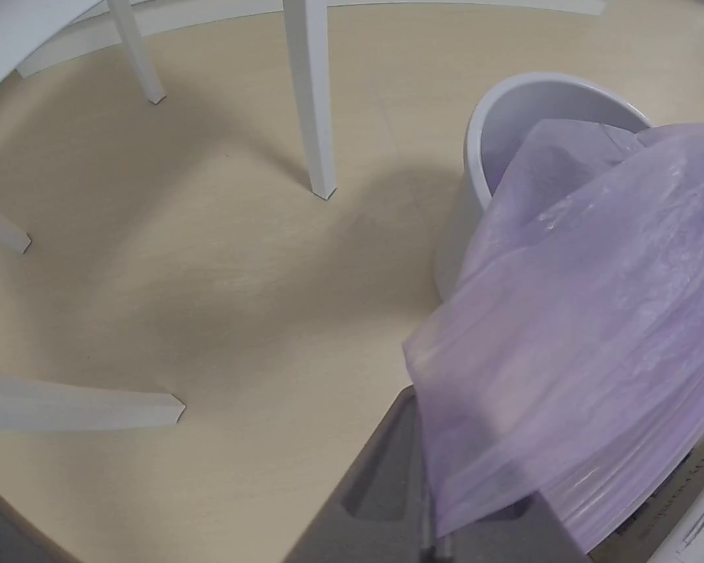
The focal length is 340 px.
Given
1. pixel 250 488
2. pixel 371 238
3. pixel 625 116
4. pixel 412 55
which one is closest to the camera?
pixel 625 116

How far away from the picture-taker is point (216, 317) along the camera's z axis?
41.6 cm

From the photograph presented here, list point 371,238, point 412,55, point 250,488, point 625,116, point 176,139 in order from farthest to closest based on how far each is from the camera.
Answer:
point 412,55 > point 176,139 > point 371,238 > point 250,488 > point 625,116

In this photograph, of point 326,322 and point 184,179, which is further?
point 184,179

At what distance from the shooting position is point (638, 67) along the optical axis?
22.64 inches

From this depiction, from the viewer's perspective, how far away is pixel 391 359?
1.307ft

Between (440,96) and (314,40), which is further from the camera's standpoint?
(440,96)

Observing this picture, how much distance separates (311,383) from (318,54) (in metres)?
0.335

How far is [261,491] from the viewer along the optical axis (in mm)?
359

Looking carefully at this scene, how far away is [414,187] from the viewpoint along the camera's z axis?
0.466m

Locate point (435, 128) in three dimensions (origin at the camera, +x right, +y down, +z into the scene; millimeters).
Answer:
(129, -246, 499)

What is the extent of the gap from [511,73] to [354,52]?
0.323 metres

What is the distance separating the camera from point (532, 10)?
2.057ft

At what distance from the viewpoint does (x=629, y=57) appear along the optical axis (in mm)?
587

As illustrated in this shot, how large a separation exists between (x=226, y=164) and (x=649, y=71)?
1.063 meters

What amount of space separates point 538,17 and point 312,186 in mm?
781

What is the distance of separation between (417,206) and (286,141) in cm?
22.4

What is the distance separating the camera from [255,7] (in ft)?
1.900

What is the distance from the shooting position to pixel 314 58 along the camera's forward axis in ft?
0.809

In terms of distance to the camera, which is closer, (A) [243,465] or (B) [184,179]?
(A) [243,465]

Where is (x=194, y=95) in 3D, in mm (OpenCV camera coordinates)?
(-290, -306, 526)

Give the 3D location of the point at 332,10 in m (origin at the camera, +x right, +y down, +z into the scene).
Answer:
(-0.074, -0.584, 0.606)

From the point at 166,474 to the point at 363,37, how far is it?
772 mm
